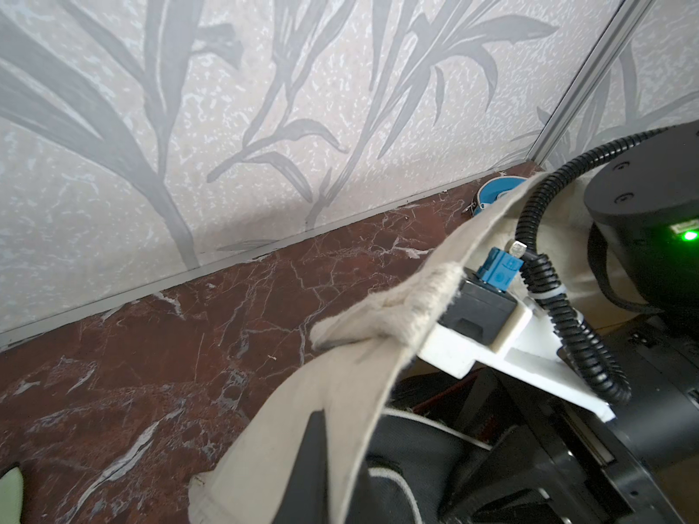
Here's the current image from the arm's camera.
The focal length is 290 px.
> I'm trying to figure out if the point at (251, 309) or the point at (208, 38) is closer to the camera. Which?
point at (208, 38)
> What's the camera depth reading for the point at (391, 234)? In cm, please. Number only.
52.9
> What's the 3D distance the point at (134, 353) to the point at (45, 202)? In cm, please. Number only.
18.6
